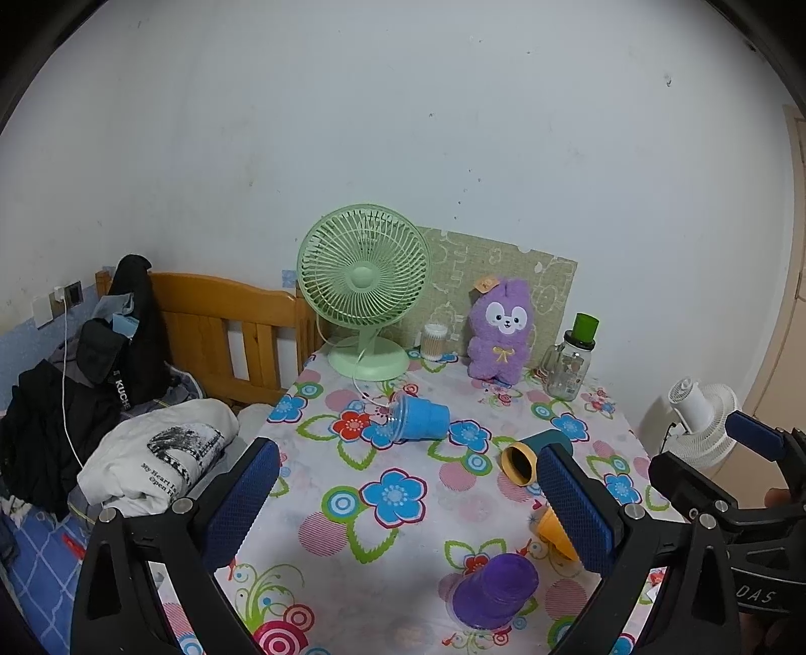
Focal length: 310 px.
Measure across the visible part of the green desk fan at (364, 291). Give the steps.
Actual size ~ 20.3 cm
Endpoints: (298, 276), (414, 303)
Apparent size = sqrt((414 - 298)**2 + (303 - 276)**2) = 119 px
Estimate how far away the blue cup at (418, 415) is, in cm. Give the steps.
Actual size ~ 6.2 cm
Endpoints: (418, 398), (420, 439)
Apparent size = sqrt((420 - 418)**2 + (439 - 398)**2) = 41 px
Distance from the camera = focal length * actual size / apparent size = 310 * 6.2 / 41 = 46.9 cm
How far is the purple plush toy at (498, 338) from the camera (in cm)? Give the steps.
Actual size ~ 21.4 cm
Endpoints: (496, 377), (503, 279)
Apparent size = sqrt((503 - 496)**2 + (377 - 279)**2) = 98 px
Distance from the camera = focal length * actual size / apparent size = 310 * 21.4 / 98 = 67.7 cm
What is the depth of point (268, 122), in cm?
52.9
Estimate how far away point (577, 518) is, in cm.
7.4
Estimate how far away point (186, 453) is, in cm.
43.6
